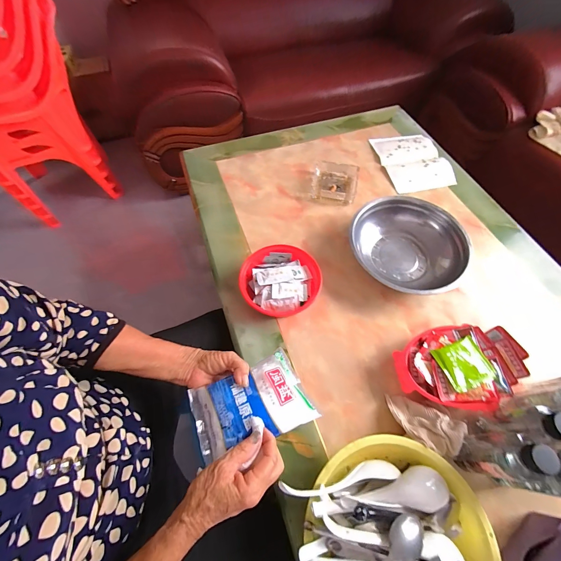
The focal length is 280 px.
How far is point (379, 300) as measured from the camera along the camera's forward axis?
2.018 ft

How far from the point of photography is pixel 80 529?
0.264 meters

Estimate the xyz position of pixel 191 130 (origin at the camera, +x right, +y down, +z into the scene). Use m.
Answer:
(-0.376, -0.634, 1.166)

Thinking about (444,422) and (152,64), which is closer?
(444,422)

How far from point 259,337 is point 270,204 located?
37.8cm

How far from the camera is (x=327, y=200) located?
76.0cm

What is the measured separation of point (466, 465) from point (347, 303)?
32.8 centimetres

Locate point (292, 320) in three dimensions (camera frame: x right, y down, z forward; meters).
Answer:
(0.025, 0.086, 0.590)

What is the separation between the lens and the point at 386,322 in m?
0.593

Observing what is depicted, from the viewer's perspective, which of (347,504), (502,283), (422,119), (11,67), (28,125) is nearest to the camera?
(347,504)

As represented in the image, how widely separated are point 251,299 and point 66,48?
174.3 cm

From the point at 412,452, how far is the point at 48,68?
1.576m

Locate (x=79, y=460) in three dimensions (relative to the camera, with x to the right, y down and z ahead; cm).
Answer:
(-18.8, 16.8, 25.8)

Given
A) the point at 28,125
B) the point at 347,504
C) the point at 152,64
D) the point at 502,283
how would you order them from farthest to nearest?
the point at 152,64 → the point at 28,125 → the point at 502,283 → the point at 347,504

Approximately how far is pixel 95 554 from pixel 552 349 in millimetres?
844

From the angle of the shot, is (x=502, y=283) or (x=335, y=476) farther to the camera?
(x=502, y=283)

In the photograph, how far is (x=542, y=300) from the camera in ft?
2.124

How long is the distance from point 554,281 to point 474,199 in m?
0.287

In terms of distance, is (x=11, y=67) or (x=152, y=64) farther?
(x=152, y=64)

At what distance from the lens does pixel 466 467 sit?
1.399 ft

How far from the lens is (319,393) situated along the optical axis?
0.521m

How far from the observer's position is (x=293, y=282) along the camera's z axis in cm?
59.2

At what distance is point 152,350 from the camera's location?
391mm
